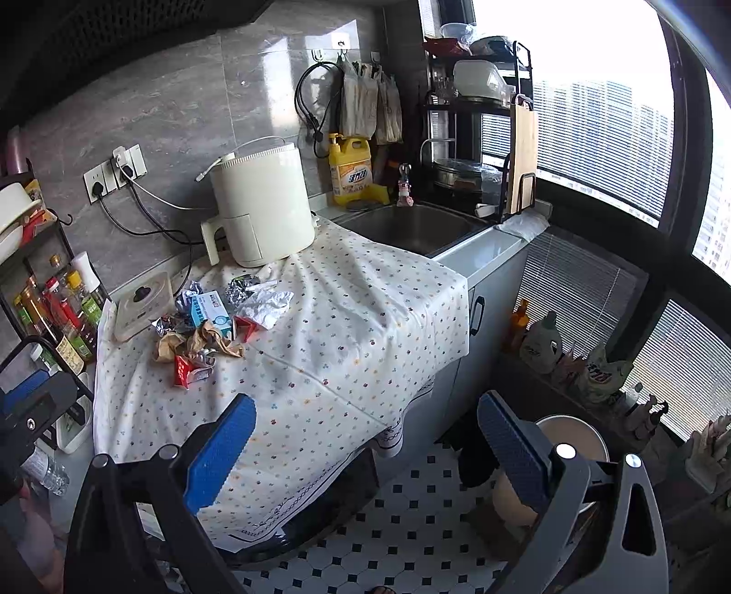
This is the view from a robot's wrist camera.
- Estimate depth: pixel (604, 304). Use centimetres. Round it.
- 70 cm
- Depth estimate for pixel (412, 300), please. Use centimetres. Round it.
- 46 cm
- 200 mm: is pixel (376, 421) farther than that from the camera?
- yes
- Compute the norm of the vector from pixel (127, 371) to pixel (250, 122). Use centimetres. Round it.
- 69 cm
